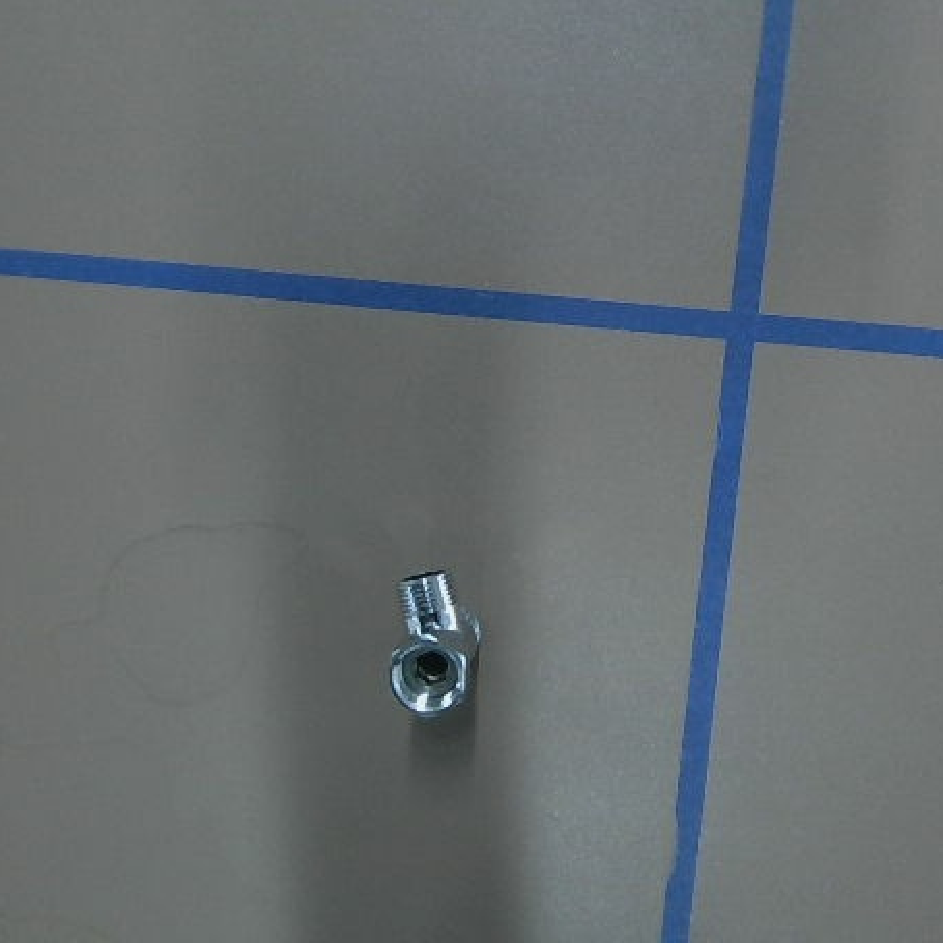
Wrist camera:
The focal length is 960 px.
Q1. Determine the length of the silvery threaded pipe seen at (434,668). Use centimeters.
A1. about 4.8cm

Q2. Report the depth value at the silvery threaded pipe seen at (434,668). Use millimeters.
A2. about 318mm

